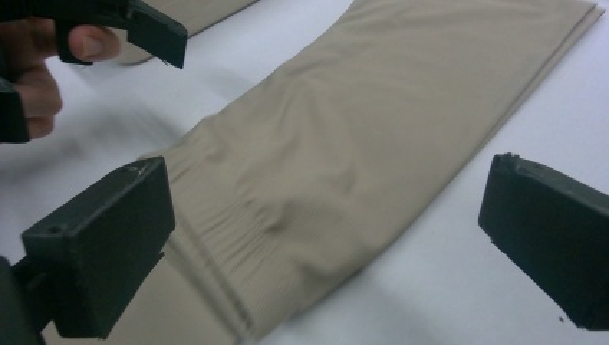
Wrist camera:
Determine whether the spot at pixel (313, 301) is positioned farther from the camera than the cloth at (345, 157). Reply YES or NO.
NO.
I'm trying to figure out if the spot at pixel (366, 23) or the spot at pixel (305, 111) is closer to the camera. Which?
The spot at pixel (305, 111).
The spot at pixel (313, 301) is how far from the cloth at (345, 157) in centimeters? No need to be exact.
9 cm.
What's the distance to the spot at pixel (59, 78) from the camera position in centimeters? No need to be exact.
33 cm.
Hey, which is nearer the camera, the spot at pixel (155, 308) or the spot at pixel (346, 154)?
The spot at pixel (155, 308).
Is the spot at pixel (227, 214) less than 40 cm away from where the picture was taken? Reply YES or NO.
YES.
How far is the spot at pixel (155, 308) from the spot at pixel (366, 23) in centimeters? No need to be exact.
30 cm.
